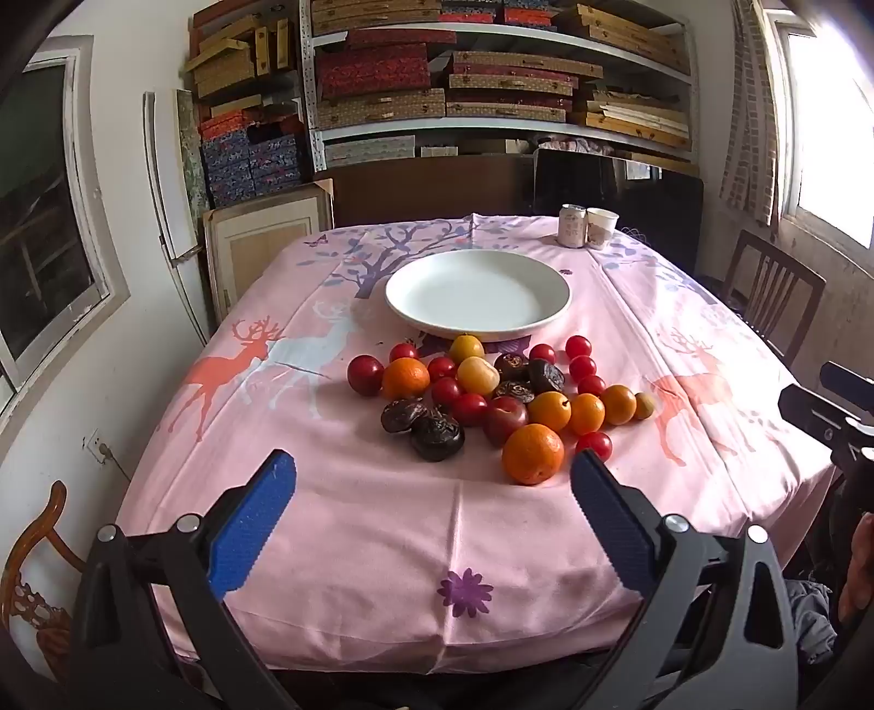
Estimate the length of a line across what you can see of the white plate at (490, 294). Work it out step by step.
Actual span ~ 25.3 cm
Edges: (385, 295), (570, 295)
Span in pixels = 570 - 385 = 185 px
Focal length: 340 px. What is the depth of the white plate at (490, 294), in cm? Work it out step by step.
Distance from the camera = focal length * actual span / span in pixels = 340 * 25.3 / 185 = 46.5 cm
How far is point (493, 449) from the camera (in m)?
0.275
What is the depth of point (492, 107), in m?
1.114
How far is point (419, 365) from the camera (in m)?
0.319
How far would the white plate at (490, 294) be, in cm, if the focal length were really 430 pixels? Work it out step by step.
Distance from the camera = focal length * actual span / span in pixels = 430 * 25.3 / 185 = 58.8 cm
